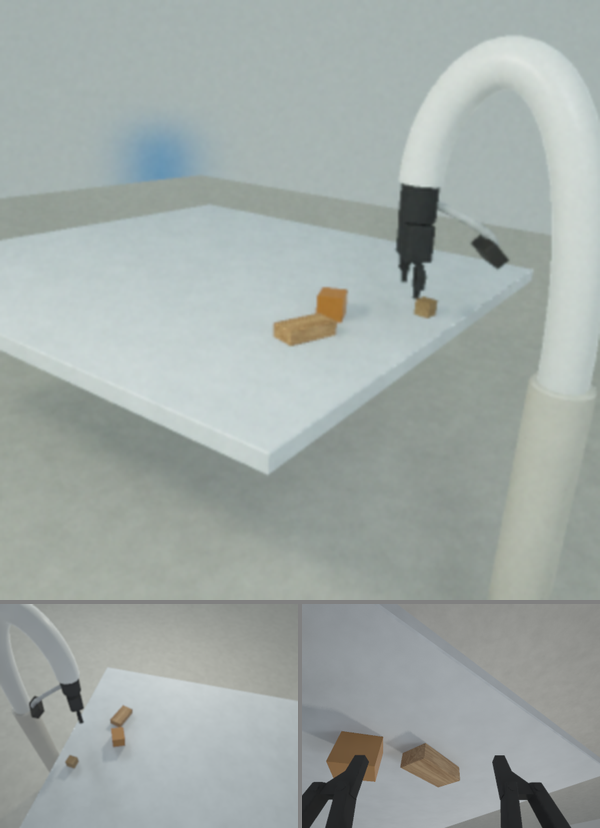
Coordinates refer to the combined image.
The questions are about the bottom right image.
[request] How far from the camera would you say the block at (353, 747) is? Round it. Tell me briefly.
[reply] Measured from the camera, the block at (353, 747) is 23 centimetres away.
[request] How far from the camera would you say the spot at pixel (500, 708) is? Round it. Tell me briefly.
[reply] Measured from the camera, the spot at pixel (500, 708) is 22 centimetres away.
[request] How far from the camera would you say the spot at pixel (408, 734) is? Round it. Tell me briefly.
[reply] Measured from the camera, the spot at pixel (408, 734) is 25 centimetres away.
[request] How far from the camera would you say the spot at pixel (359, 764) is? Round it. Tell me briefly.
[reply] Measured from the camera, the spot at pixel (359, 764) is 11 centimetres away.
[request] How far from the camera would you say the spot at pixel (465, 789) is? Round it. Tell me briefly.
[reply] Measured from the camera, the spot at pixel (465, 789) is 40 centimetres away.
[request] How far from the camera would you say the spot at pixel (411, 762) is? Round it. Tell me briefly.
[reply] Measured from the camera, the spot at pixel (411, 762) is 26 centimetres away.
